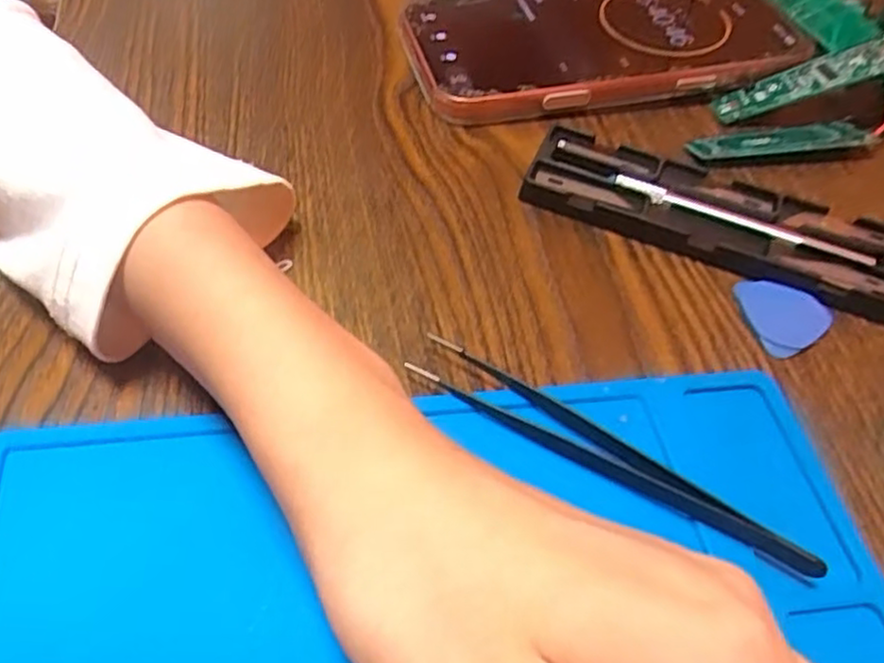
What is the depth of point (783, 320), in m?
0.232
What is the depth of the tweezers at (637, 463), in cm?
19.8
